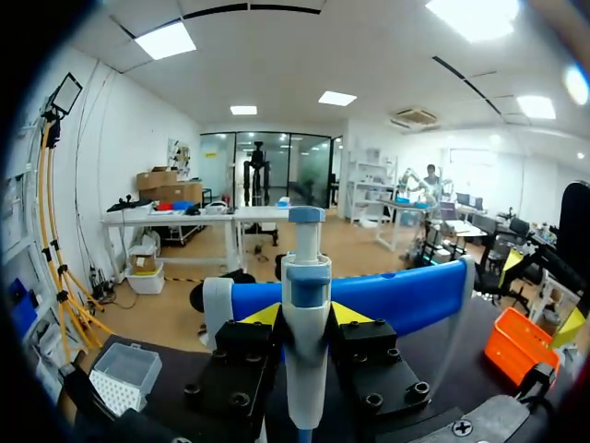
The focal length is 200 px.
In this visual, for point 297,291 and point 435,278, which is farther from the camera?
point 435,278

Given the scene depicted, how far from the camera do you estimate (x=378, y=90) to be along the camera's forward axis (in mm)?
2391

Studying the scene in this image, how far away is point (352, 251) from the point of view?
287.6 cm

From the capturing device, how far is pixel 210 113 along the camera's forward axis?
372.0 centimetres

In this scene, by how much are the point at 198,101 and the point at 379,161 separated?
430.8 centimetres

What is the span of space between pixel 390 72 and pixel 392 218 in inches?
141.35

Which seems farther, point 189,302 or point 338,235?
point 338,235

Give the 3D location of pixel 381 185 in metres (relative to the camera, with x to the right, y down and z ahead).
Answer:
(1.860, -1.112, 4.409)

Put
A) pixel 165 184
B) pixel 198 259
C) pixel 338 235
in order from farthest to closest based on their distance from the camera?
pixel 338 235
pixel 165 184
pixel 198 259

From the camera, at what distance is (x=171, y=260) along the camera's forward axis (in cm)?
182.9

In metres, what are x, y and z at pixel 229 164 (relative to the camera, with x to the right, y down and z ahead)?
(-2.200, -1.934, 5.200)

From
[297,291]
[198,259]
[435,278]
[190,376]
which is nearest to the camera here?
[297,291]

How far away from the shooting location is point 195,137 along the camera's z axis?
4.419 metres

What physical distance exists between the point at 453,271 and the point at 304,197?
228.39 inches

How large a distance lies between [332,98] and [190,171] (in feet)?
12.786

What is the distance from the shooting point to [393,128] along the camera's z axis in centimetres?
431.0

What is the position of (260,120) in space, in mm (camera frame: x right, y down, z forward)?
(-1230, -3092, 4764)

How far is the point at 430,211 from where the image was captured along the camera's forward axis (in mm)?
2384

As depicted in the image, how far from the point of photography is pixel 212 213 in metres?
1.549

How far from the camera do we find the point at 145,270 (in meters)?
1.400

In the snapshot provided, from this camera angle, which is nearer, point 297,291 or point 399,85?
point 297,291

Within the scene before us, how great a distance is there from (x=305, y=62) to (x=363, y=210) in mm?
3438

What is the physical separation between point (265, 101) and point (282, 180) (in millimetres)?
2533
